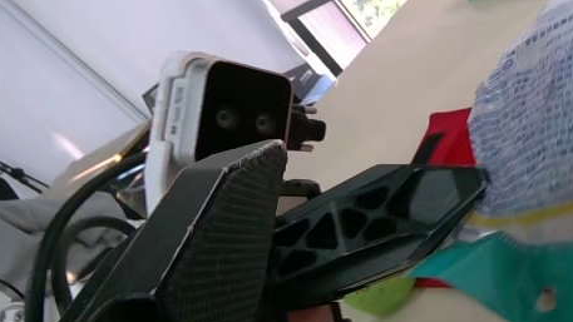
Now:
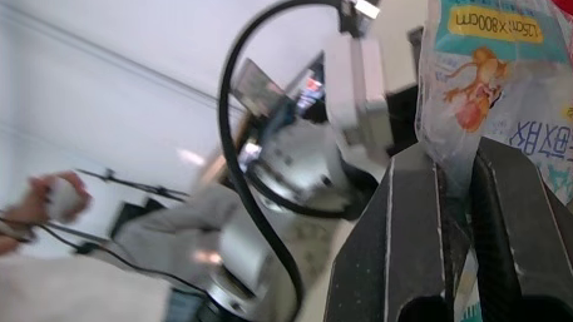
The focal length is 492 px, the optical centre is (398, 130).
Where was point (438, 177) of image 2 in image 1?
on the gripper
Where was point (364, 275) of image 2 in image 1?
on the gripper
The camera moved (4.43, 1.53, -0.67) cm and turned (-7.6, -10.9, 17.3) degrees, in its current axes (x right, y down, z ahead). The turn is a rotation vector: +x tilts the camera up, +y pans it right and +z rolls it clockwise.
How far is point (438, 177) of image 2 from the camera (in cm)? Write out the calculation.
Match in image 1: it moves with the camera, so can't triangulate
Estimated depth ≈ 7.6 cm
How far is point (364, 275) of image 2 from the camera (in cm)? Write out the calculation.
Match in image 1: it moves with the camera, so can't triangulate
Estimated depth ≈ 6.2 cm
